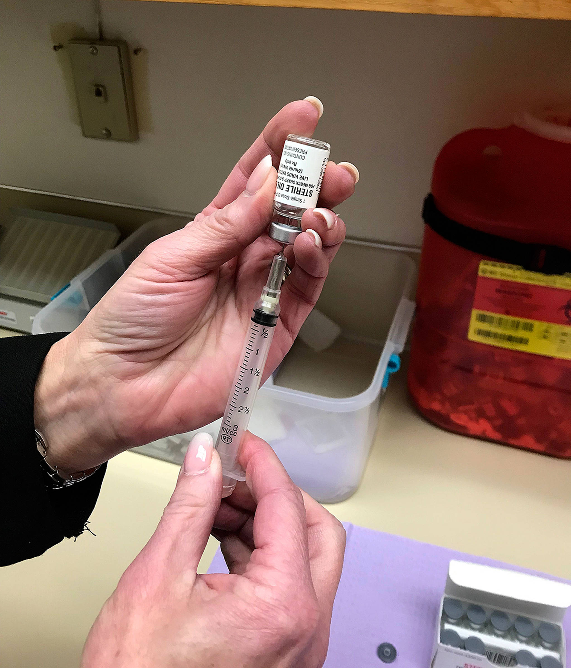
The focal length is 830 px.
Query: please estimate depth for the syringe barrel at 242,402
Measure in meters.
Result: Around 0.279 m
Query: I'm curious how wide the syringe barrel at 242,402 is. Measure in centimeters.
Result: Around 0.8 cm
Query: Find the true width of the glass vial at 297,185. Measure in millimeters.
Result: Around 13 mm
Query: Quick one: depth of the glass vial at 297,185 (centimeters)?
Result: Around 24.9 cm
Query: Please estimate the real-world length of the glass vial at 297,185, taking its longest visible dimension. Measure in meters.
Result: Around 0.033 m
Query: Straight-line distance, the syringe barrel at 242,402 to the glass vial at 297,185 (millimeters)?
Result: Around 76 mm
